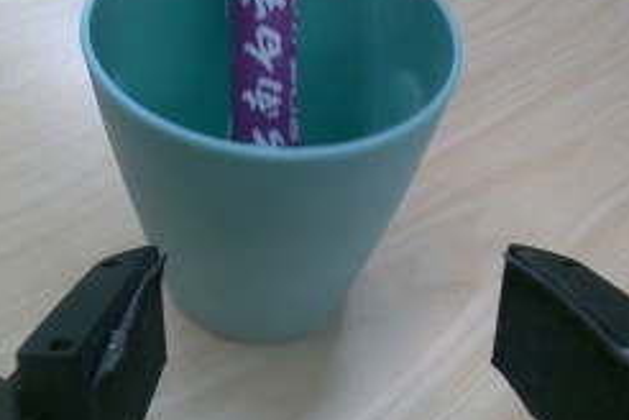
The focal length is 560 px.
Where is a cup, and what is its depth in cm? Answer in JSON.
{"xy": [272, 198], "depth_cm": 11.3}
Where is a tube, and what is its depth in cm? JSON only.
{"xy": [264, 37], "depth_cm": 12.8}
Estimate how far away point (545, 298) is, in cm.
8.6
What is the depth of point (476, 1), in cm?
31.8
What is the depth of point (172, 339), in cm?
18.8
